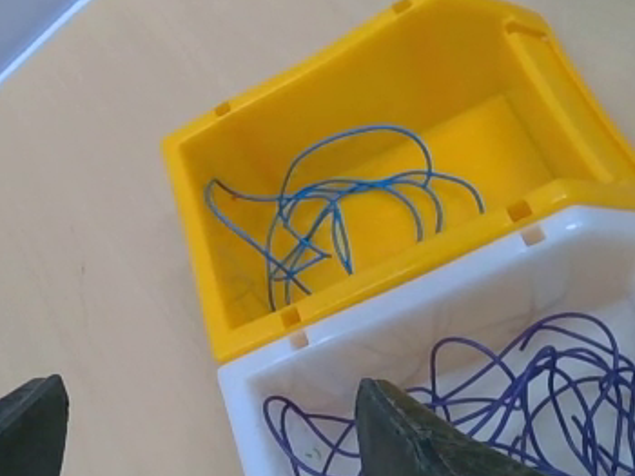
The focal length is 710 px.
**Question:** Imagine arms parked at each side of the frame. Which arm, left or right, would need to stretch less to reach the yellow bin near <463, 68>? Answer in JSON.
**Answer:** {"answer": "right"}

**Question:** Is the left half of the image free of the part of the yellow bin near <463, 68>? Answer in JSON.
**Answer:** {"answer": "yes"}

